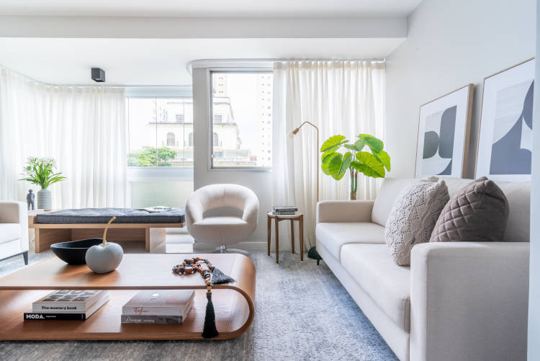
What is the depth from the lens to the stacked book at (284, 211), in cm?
346.3
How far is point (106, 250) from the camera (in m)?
1.763
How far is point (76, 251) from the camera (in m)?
1.914
